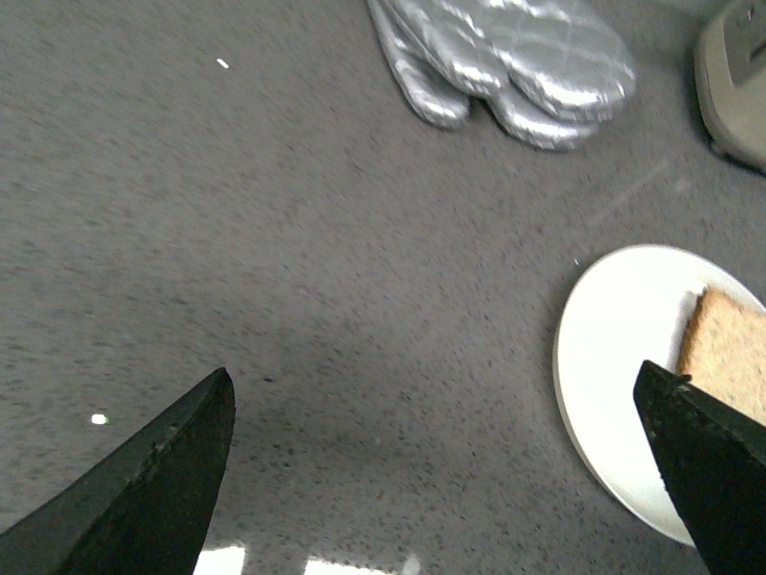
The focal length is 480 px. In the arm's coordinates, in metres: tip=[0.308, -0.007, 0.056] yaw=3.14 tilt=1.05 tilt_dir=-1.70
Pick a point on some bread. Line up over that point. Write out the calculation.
Bread: at (722, 356)
Spot straight below the gripper: (328, 484)
Error right in the image: about 0.250 m
Error up in the image: about 0.083 m
Image right, in the arm's axes = (cos(yaw), sin(yaw)) = (cos(3.14), sin(3.14)) = (-1.000, 0.002)
Image up, in the arm's axes = (-sin(yaw), cos(yaw)) = (-0.002, -1.000)
Move = error right * image right + error up * image up = 0.250 * (-1.000, 0.002) + 0.083 * (-0.002, -1.000) = (-0.250, -0.083) m
Goal = tip + move = (0.308, -0.007) + (-0.250, -0.083) = (0.058, -0.090) m
Distance to move = sqrt((-0.250)^2 + (-0.083)^2) = 0.263 m
Lined up before moving (within 0.02 m)? 0.263 >= 0.02, so no
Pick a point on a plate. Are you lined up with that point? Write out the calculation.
Plate: at (628, 308)
Spot straight below the gripper: (328, 484)
Error right in the image: about 0.198 m
Error up in the image: about 0.118 m
Image right, in the arm's axes = (cos(yaw), sin(yaw)) = (cos(3.14), sin(3.14)) = (-1.000, 0.002)
Image up, in the arm's axes = (-sin(yaw), cos(yaw)) = (-0.002, -1.000)
Move = error right * image right + error up * image up = 0.198 * (-1.000, 0.002) + 0.118 * (-0.002, -1.000) = (-0.198, -0.118) m
Goal = tip + move = (0.308, -0.007) + (-0.198, -0.118) = (0.110, -0.125) m
Distance to move = sqrt((-0.198)^2 + (-0.118)^2) = 0.230 m
Lined up (within 0.02 m)? 0.230 >= 0.02, so no
